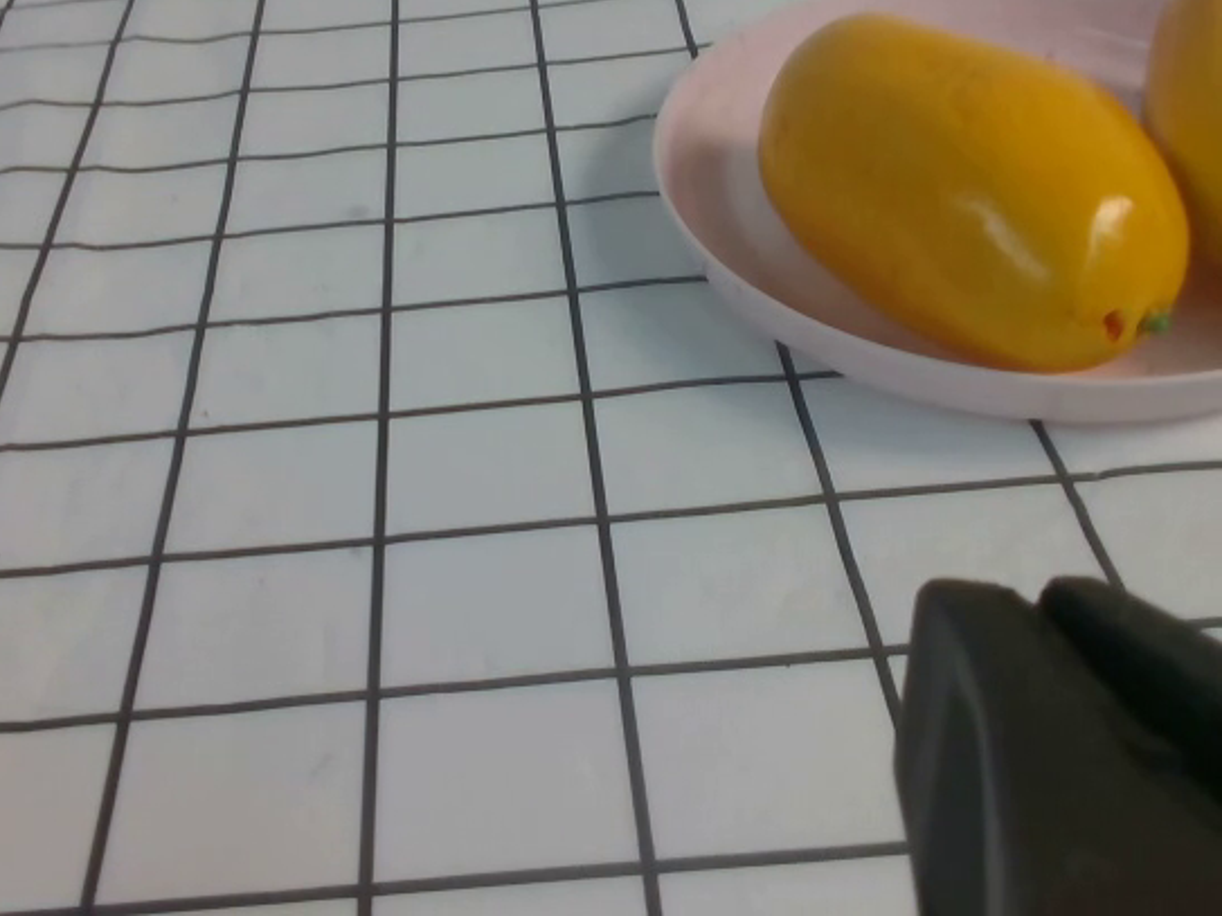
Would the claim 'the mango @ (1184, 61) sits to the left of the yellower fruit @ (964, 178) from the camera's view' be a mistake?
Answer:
yes
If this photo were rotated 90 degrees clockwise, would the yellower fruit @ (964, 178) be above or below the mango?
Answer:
above
